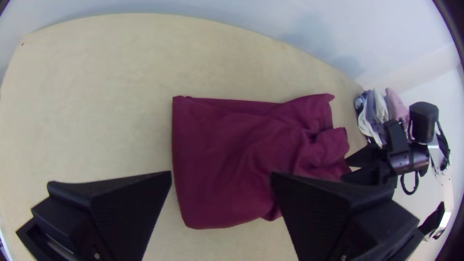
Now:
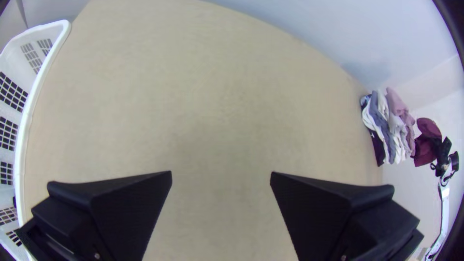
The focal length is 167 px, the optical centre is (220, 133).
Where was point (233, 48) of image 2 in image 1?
[181, 87]
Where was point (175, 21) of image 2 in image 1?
[96, 63]
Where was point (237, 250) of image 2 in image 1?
out of view
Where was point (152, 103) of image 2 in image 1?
hidden
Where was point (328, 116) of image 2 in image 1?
hidden
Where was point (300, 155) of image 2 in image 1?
hidden
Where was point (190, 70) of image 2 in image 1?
[120, 150]
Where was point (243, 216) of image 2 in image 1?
out of view
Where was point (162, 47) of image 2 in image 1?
[80, 116]
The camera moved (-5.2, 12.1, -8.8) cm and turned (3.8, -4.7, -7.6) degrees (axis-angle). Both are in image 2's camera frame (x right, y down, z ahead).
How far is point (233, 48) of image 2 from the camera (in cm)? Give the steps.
Same point in image 1: (181, 87)
Lens distortion: too large to triangulate
Estimated depth ≈ 30.5 cm
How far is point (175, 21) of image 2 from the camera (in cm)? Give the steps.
Same point in image 1: (96, 63)
Lens distortion: too large to triangulate
Estimated depth ≈ 27.6 cm
